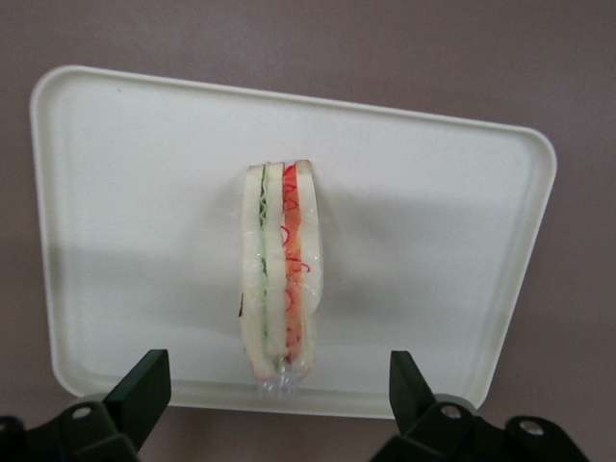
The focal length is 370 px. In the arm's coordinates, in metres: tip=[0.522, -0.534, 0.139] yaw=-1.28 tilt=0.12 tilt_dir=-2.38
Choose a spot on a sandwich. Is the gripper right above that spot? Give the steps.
Sandwich: at (281, 269)
Going straight down, the gripper lands at: (284, 289)
Gap right in the picture ≈ -0.001 m
Gap up in the picture ≈ 0.011 m
Picture right, in the arm's axes = (cos(yaw), sin(yaw)) = (cos(-1.28), sin(-1.28)) = (0.287, -0.958)
Picture up, in the arm's axes = (-sin(yaw), cos(yaw)) = (0.958, 0.287)
Move = gap right × picture right + gap up × picture up = -0.001 × (0.287, -0.958) + 0.011 × (0.958, 0.287) = (0.010, 0.004) m
Goal = tip + move = (0.522, -0.534) + (0.010, 0.004) = (0.532, -0.530) m
Length of the move = √(0.010² + 0.004²) = 0.011 m
Lined up (within 0.02 m)? 0.011 < 0.02, so yes
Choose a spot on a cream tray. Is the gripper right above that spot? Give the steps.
Cream tray: at (125, 192)
Going straight down, the gripper lands at: (284, 289)
Gap right in the picture ≈ -0.118 m
Gap up in the picture ≈ 0.051 m
Picture right, in the arm's axes = (cos(yaw), sin(yaw)) = (cos(-1.28), sin(-1.28)) = (0.287, -0.958)
Picture up, in the arm's axes = (-sin(yaw), cos(yaw)) = (0.958, 0.287)
Move = gap right × picture right + gap up × picture up = -0.118 × (0.287, -0.958) + 0.051 × (0.958, 0.287) = (0.015, 0.128) m
Goal = tip + move = (0.522, -0.534) + (0.015, 0.128) = (0.537, -0.406) m
Length of the move = √(0.015² + 0.128²) = 0.129 m
Lined up (within 0.02 m)? 0.129 ≥ 0.02, so no
